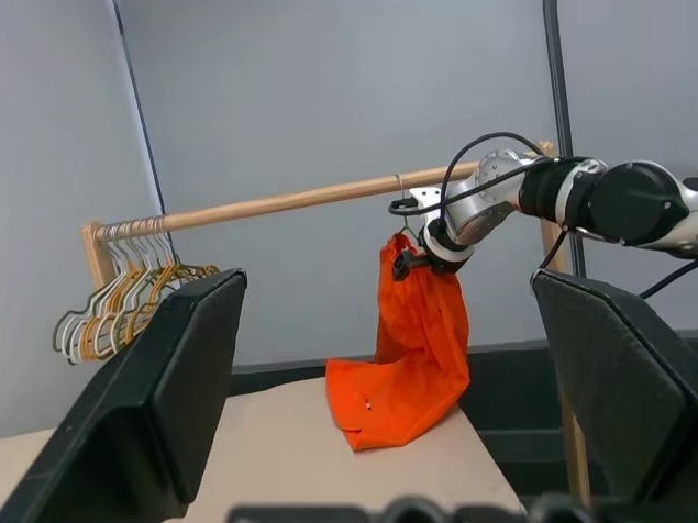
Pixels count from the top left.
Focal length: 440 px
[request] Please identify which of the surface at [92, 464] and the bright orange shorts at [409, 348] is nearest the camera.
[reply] surface at [92, 464]
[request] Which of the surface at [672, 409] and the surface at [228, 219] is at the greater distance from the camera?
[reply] surface at [228, 219]
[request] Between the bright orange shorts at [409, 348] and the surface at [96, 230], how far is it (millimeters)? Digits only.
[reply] 566
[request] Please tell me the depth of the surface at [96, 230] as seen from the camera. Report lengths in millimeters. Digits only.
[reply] 743
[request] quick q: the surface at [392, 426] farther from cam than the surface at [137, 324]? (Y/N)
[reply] N.
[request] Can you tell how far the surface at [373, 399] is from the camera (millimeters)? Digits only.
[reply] 611
